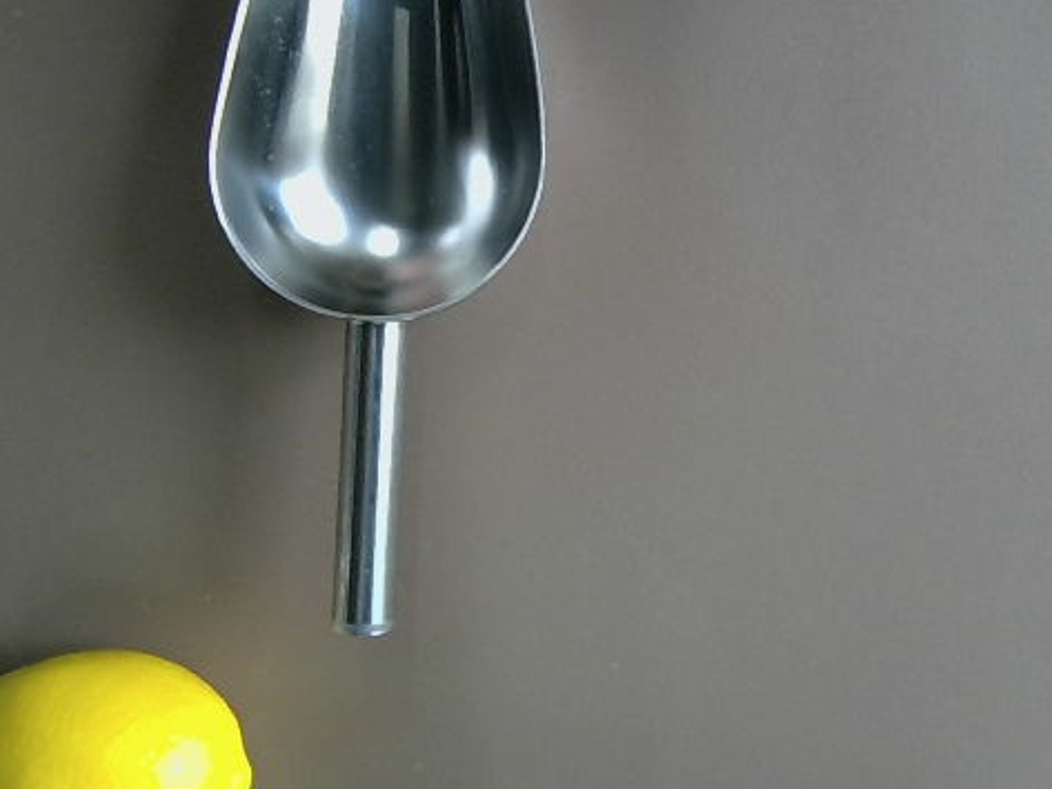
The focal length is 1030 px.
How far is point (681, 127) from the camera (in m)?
0.339
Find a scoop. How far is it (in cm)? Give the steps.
Position in the image: (374, 143)
Edges: (230, 241), (519, 241)
Span in pixels = 519 − 230 = 289 px
Physical span ≈ 8.3 cm
Distance from the camera = focal length × physical span / span in pixels = 1030 × 8.3 / 289 = 29.6 cm
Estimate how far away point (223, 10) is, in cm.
33.1
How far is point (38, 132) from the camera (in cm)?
33.7
